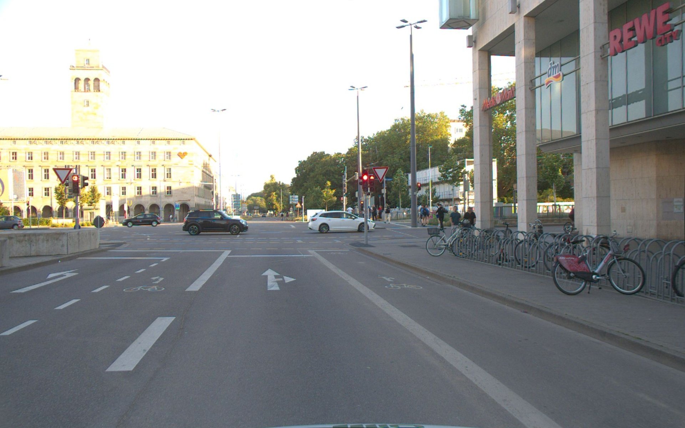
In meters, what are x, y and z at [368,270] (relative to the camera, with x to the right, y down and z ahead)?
(0.55, 1.60, 16.07)

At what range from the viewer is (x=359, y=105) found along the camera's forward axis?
6556 centimetres

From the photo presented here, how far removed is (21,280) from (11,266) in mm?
2507

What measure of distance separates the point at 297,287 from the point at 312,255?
10167 millimetres

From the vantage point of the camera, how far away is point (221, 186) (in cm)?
7644

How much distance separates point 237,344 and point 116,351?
1335mm

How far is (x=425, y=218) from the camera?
45106 millimetres

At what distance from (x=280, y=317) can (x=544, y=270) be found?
7754mm

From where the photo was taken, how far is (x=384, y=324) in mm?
8070

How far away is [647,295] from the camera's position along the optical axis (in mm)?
10323

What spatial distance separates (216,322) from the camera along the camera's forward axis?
8.21 m

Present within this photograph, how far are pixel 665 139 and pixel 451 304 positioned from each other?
64.7 ft

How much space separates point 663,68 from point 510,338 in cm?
1744

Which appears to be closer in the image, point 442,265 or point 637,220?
point 442,265

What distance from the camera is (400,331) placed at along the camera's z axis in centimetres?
755

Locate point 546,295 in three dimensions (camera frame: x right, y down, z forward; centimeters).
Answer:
(349, 143, 1018)

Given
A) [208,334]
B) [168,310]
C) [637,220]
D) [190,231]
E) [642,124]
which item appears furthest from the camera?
[190,231]

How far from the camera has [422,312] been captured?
9.12 m

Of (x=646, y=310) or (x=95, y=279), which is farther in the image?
(x=95, y=279)

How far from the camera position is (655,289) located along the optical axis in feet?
34.4

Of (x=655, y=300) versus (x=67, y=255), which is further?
(x=67, y=255)

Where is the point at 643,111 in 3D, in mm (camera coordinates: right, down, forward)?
(11108, -3552, 21655)

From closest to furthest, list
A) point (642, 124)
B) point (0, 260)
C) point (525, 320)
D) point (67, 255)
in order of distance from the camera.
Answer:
point (525, 320), point (0, 260), point (67, 255), point (642, 124)
